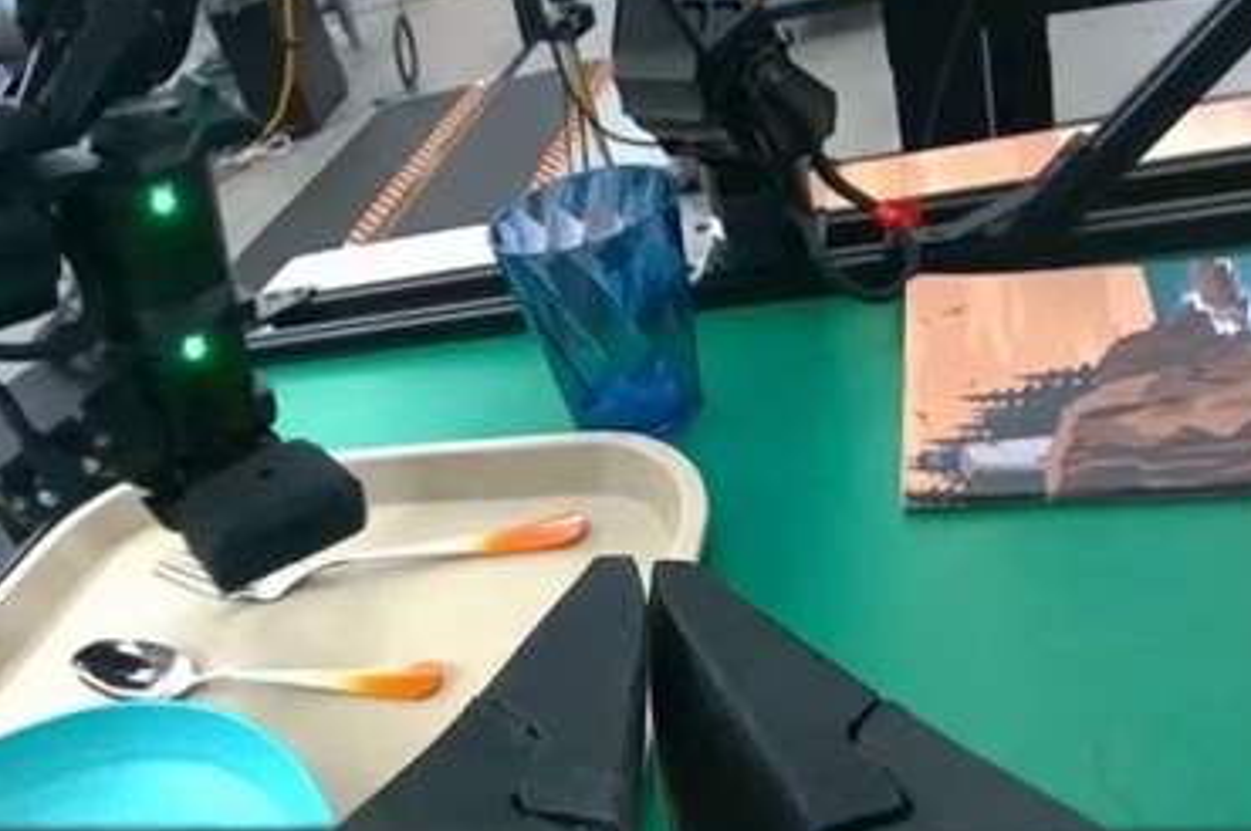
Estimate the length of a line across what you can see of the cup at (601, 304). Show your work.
Real size ≈ 7.6 cm
Edge pixels: (524, 314), (688, 294)
Size in the image = √((688 - 524)² + (314 - 294)²) = 165 px
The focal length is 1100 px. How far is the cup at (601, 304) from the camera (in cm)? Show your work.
Distance from the camera = focal length · real size / size in the image = 1100 · 7.6 / 165 = 50.7 cm
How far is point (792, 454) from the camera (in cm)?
49.0
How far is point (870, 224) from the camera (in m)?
0.601
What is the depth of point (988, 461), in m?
0.437
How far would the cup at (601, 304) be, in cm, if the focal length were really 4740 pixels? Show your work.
Distance from the camera = focal length · real size / size in the image = 4740 · 7.6 / 165 = 218.3 cm
